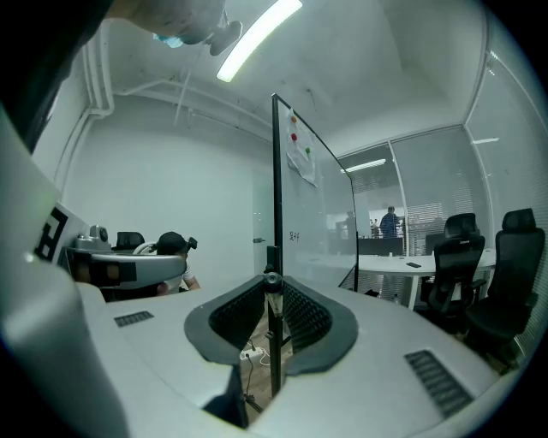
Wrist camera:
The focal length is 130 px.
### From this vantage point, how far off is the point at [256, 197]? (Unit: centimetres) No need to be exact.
261

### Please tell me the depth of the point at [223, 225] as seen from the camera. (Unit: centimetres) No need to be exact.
208

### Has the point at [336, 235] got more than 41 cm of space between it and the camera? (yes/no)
Yes.

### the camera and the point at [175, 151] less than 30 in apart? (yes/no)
No.

